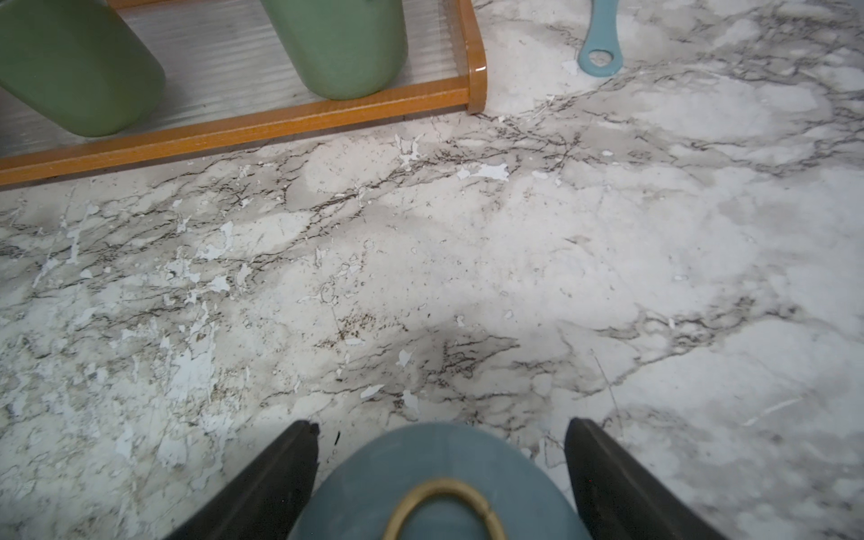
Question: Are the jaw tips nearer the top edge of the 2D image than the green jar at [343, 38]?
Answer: No.

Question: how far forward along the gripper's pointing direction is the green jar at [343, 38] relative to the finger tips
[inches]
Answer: About 5.3 in.

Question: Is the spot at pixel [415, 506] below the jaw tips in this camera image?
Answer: Yes.

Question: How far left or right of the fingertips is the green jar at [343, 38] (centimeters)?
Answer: Left by 5.5 cm.

